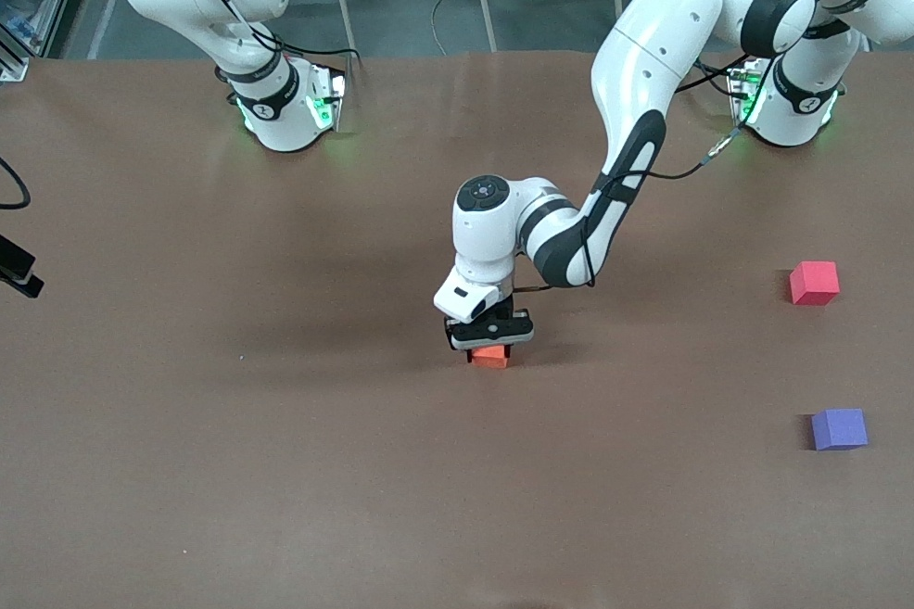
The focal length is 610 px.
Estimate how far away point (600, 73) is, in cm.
76.1
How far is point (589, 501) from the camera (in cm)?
102.9
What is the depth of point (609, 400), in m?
1.09
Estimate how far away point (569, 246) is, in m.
0.79
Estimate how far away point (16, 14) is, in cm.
234.7
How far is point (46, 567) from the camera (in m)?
1.00
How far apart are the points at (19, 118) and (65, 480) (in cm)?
83.7
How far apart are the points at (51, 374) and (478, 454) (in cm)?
80.7
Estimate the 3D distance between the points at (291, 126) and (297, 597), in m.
0.89
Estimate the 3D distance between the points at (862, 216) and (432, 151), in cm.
88.4
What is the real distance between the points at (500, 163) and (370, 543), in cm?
76.8
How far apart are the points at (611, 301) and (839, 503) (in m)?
0.52
